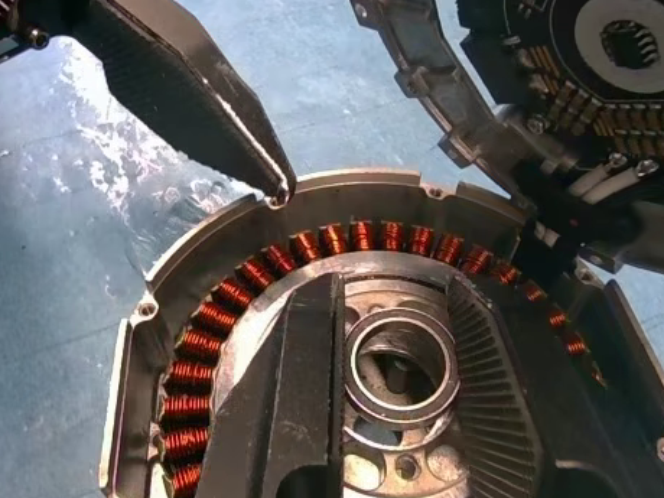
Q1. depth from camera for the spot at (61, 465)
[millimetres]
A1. The spot at (61, 465) sits about 114 millimeters away.

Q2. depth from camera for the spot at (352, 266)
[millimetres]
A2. Maybe 114 millimeters.

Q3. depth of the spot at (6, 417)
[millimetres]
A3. About 118 millimeters.

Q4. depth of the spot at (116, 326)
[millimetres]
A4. I'd say 133 millimeters.

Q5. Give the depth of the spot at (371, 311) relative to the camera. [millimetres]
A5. Estimated at 104 millimeters.

